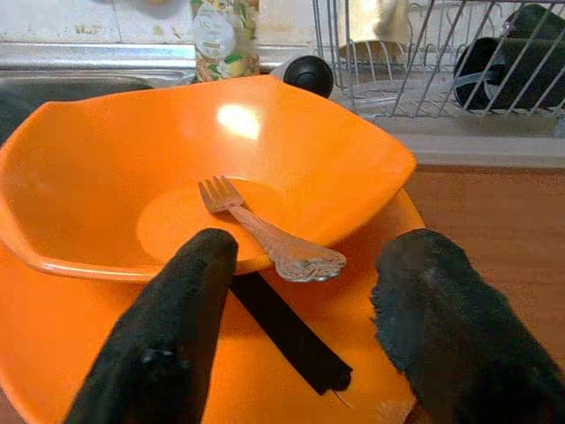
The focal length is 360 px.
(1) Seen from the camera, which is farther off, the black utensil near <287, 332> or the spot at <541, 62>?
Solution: The spot at <541, 62>.
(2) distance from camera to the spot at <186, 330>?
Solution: About 6.4 centimetres.
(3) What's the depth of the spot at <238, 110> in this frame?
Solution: About 25.8 centimetres.
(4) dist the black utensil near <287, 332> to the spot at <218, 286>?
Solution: About 8.6 centimetres.
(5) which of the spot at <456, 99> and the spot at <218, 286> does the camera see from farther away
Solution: The spot at <456, 99>.
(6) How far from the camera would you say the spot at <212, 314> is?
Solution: About 7.7 centimetres.
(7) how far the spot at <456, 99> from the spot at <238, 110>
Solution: About 22.5 centimetres.
